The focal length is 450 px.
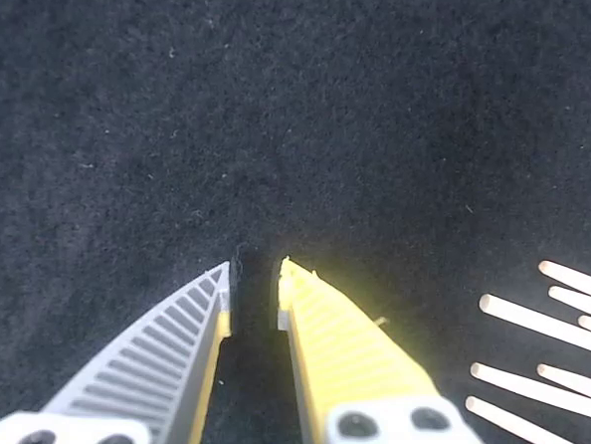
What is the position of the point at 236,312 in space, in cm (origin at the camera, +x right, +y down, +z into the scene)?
(-1.7, 2.6, 13.0)

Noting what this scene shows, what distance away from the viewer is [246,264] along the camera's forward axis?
128 millimetres

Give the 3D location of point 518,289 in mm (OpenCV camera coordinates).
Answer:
(71, 21, 147)

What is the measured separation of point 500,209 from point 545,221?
16 millimetres

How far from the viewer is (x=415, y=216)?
0.139 metres

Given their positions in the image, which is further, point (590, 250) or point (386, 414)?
point (590, 250)

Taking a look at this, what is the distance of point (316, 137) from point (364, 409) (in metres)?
0.079

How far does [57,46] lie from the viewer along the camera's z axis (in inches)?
4.65

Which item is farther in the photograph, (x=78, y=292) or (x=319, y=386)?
(x=78, y=292)

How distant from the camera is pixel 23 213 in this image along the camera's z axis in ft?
0.398

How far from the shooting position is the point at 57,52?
118 mm

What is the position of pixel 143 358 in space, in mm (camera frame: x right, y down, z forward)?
(-30, 27, 90)

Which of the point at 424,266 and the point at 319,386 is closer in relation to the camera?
the point at 319,386

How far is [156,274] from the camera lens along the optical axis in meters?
0.126

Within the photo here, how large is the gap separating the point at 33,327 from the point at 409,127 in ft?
0.398

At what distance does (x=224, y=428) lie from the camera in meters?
0.136

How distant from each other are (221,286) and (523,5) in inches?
4.81

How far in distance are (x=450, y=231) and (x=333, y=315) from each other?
5.7 centimetres

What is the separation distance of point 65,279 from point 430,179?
0.359 ft

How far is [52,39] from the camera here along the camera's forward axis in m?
0.118

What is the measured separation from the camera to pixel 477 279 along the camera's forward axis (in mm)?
144
